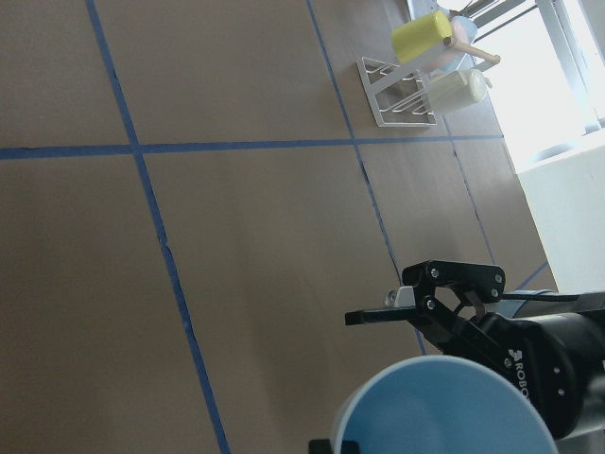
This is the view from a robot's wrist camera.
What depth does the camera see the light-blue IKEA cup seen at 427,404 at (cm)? 22.7 centimetres
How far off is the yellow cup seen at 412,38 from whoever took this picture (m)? 0.746 metres
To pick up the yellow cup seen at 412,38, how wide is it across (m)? 0.057 metres
